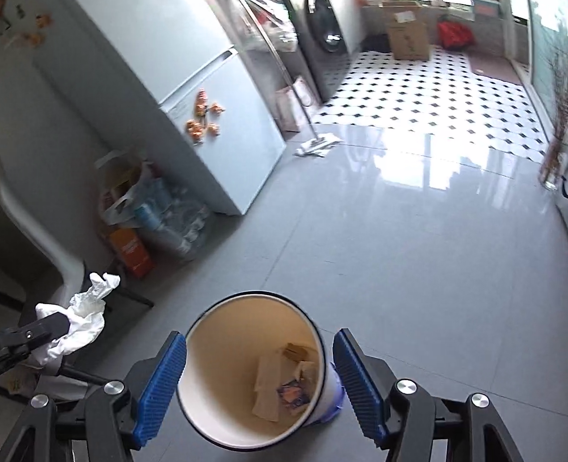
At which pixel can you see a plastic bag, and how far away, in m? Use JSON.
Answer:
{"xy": [123, 188], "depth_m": 0.970}

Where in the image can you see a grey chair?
(20,233)

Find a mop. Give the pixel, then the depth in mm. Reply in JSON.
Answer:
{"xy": [315, 143], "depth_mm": 1272}

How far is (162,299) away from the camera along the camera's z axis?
1.026 meters

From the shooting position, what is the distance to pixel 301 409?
47.8 centimetres

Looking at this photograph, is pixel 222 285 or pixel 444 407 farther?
pixel 222 285

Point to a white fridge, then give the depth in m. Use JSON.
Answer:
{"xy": [177, 80], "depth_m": 0.738}

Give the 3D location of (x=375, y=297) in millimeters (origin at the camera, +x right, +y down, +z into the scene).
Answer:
(272, 187, 761)

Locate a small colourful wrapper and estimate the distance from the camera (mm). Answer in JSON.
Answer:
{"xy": [294, 395], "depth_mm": 499}

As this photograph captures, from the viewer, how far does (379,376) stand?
0.080m

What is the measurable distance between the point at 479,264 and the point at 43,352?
96.4cm

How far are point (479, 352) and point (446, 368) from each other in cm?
10.8

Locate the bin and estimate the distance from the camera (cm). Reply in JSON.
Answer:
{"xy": [212, 339], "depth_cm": 43.8}

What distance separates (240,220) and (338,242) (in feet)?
1.417

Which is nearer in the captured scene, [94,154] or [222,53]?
[222,53]

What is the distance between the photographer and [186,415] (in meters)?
0.320

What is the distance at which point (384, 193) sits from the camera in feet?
3.198

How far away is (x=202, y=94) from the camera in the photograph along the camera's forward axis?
2.721 feet

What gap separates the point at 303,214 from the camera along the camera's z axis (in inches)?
41.05

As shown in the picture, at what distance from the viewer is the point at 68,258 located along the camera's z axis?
2.191ft

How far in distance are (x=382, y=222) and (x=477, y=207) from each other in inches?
14.87

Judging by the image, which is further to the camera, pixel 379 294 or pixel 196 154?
pixel 196 154

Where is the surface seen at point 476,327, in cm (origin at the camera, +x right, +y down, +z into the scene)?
(54.5, 24.5, 59.1)
